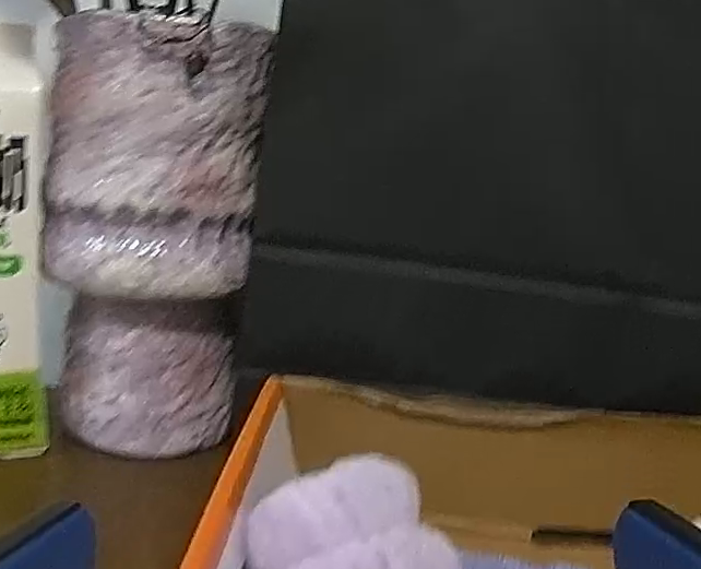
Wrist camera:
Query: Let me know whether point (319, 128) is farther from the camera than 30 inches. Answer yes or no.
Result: No
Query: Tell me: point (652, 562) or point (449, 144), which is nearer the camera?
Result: Point (652, 562)
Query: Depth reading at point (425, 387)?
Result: 16 inches
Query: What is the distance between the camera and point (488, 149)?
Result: 15 inches
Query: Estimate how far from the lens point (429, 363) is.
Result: 16 inches
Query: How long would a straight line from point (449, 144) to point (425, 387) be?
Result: 5 inches
